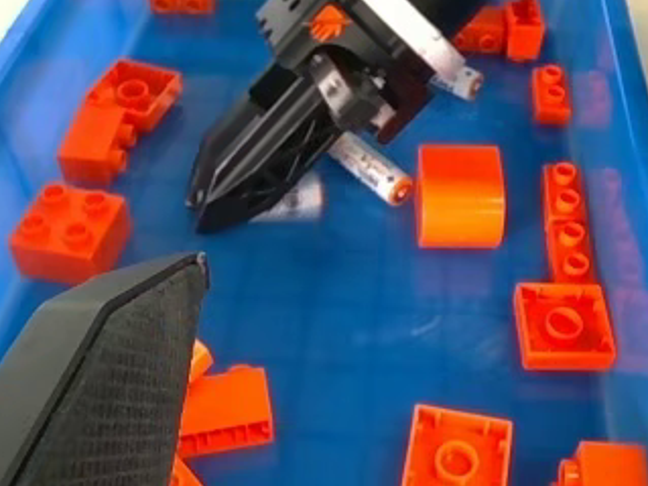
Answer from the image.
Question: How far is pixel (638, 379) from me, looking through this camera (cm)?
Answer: Roughly 22.7 centimeters.

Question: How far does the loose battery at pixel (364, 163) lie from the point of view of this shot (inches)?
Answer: I'd estimate 12.2 inches.

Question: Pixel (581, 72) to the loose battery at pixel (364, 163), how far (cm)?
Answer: About 10.2 centimeters, straight-line.

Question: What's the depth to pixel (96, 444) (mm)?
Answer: 73 millimeters from the camera.

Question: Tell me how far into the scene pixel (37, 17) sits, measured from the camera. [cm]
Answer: I'd estimate 30.2 centimeters.

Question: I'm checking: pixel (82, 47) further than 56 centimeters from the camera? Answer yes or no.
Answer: No.

